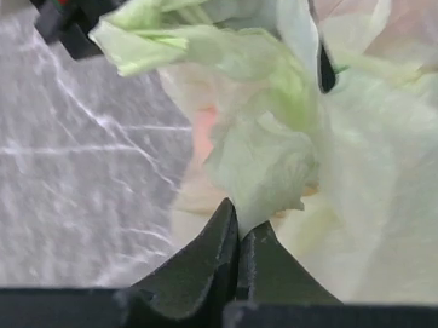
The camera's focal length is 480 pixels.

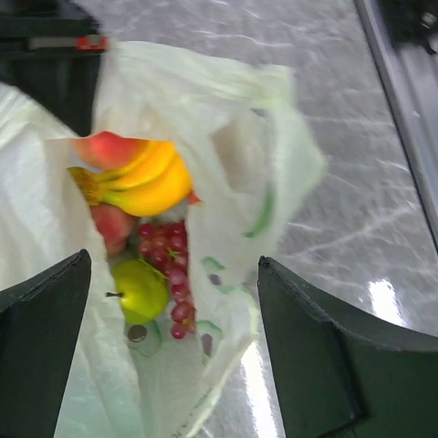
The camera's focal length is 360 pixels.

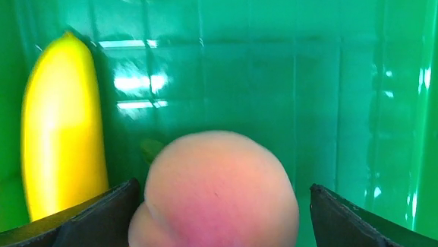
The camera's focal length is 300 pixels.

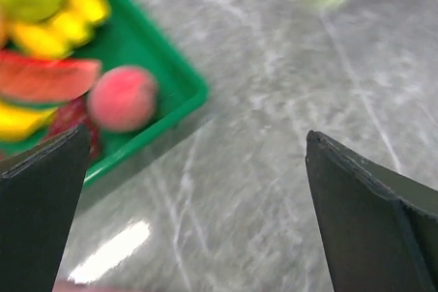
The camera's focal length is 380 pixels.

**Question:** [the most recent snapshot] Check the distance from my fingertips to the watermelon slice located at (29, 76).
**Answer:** 0.333 m

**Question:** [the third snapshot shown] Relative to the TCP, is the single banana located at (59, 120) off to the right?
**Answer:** no

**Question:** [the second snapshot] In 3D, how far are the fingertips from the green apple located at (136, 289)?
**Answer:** 0.222 m

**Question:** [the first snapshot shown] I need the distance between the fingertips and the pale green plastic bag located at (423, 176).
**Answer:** 0.123 m

